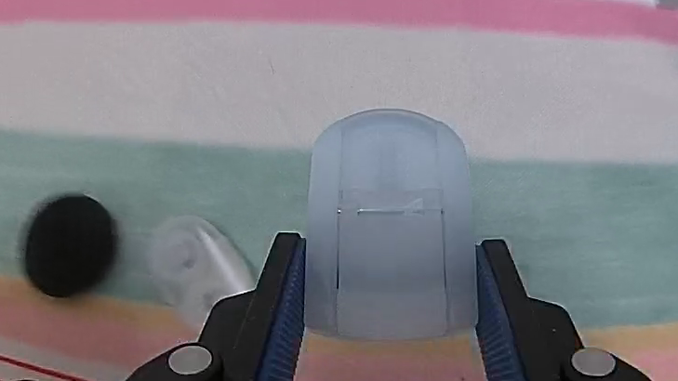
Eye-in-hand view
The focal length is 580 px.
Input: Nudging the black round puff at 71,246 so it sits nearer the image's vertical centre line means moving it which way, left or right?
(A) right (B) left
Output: A
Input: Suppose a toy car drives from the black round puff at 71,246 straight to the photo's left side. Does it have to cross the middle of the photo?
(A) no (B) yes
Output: A
